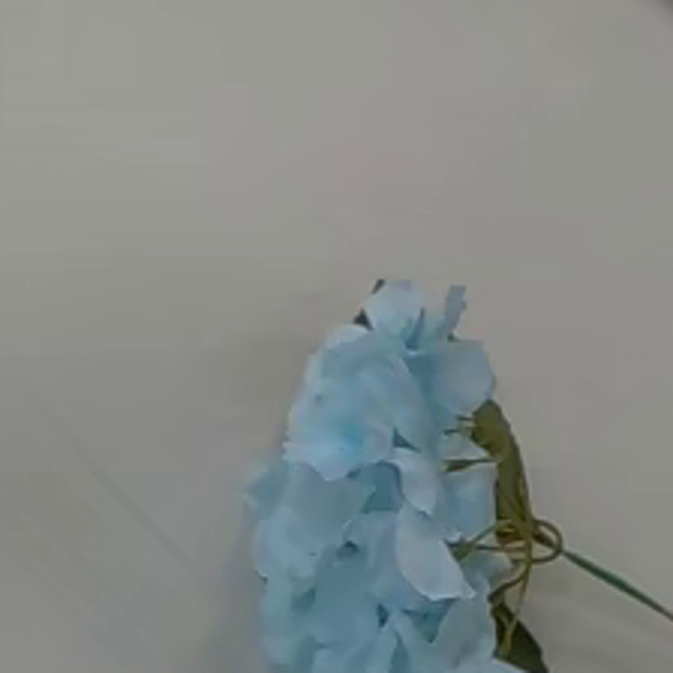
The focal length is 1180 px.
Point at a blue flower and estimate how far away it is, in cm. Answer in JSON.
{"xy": [377, 563], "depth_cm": 36.2}
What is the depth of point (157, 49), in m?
0.54
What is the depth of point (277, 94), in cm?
55.1
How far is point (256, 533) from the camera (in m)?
0.40
